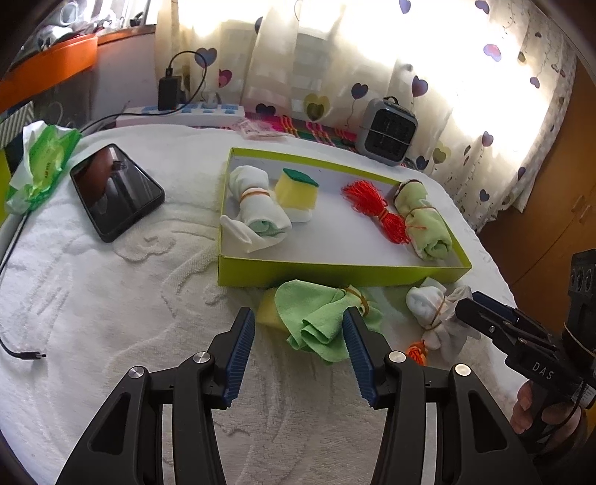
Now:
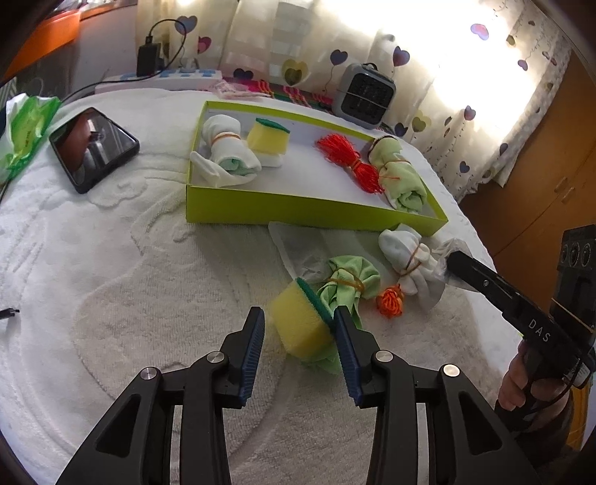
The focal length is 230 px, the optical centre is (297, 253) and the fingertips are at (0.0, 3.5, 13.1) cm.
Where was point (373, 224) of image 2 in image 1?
[401, 280]
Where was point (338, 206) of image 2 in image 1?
[368, 270]
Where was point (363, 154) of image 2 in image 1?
[389, 200]
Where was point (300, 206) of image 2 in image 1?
[331, 270]
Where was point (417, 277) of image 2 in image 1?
[441, 332]
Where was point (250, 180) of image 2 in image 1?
[281, 240]
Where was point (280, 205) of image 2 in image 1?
[311, 269]
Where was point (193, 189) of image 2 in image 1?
[226, 259]
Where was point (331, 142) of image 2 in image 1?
[358, 190]
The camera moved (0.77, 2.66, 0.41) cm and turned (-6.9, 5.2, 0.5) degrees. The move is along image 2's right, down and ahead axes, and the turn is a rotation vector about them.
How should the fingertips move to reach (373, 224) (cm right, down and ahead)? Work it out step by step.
Same point in image 1: (401, 280)
Lens distortion: too large to triangulate
Depth by eye: about 20.2 cm
Right of the camera: about 7.0 cm
Down from the camera: about -2.6 cm
From the fingertips = (right, down, depth) - fingertips = (7.0, -2.6, 20.2) - (0.0, 3.5, 13.1) = (7.0, -6.1, 7.1) cm
Is that point where the fingertips would close? no
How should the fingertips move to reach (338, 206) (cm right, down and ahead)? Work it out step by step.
Same point in image 1: (368, 270)
Lens distortion: small
With the camera's turn undone = (368, 270) rotated by (6.9, -5.2, -0.5) degrees = (346, 242)
Parallax in y = 242 - 206 = 36 px
Pixels from centre = 242 - 253 = -11 px
Depth = (focal length * move down - pixels from centre * move ahead) / parallax = (230 * 2.66 - (-11) * 0.41) / 36 = (611.8 - (-4.51)) / 36 = 616.31 / 36 = 17.1 cm
Right of the camera = (x - centre x) * depth / focal length = (338 - 297) * 17.1 / 230 = 3.0 cm
Down from the camera = (y - centre y) * depth / focal length = (206 - 253) * 17.1 / 230 = -3.5 cm
From the fingertips = (right, down, depth) - fingertips = (3.0, -3.5, 17.1) - (0.0, 3.5, 13.1) = (3.0, -7.0, 4.0) cm
Is that point where the fingertips would close? no
